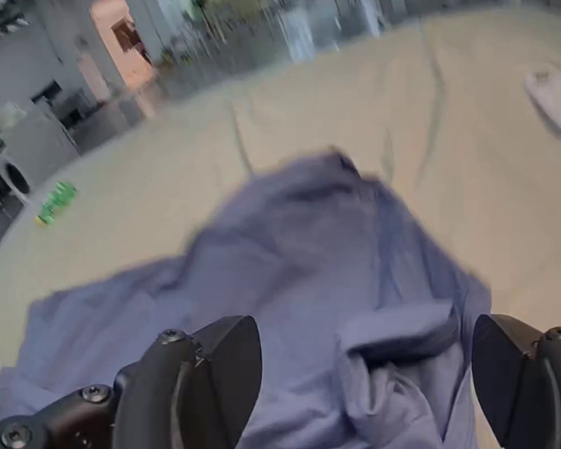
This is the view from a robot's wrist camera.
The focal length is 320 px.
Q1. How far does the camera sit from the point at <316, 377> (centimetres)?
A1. 22.2

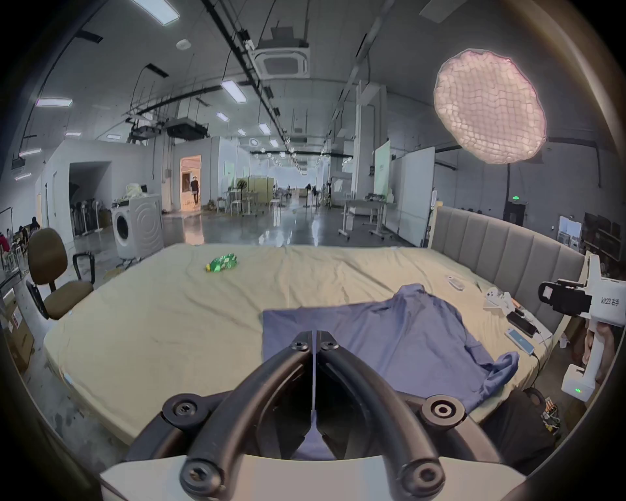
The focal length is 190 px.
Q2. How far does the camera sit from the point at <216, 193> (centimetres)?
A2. 614.0

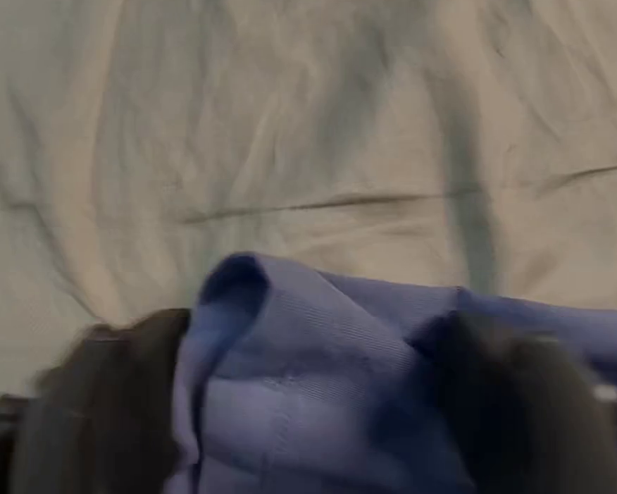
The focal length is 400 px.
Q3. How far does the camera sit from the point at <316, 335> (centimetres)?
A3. 10.0

